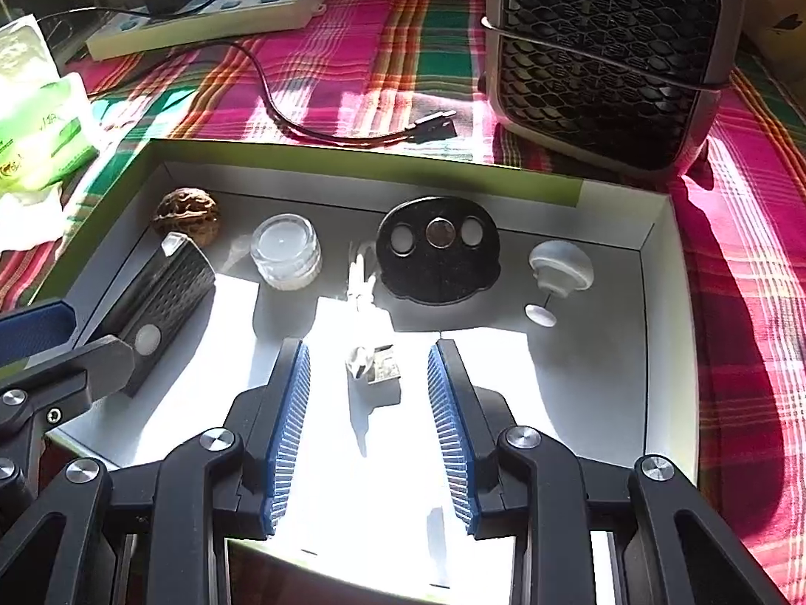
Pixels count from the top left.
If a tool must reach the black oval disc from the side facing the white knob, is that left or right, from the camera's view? right
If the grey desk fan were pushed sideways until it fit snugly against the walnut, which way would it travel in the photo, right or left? left
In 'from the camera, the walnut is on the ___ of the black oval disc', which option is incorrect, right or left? right
